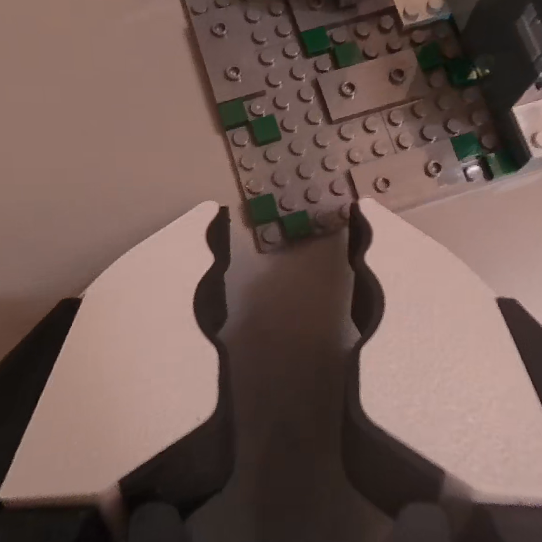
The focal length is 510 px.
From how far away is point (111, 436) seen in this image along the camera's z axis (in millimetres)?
72

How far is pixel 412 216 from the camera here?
0.514ft

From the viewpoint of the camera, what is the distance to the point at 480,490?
0.064 meters

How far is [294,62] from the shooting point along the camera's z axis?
163 millimetres

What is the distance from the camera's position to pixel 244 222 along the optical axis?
0.158 meters

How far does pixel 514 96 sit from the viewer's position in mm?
141
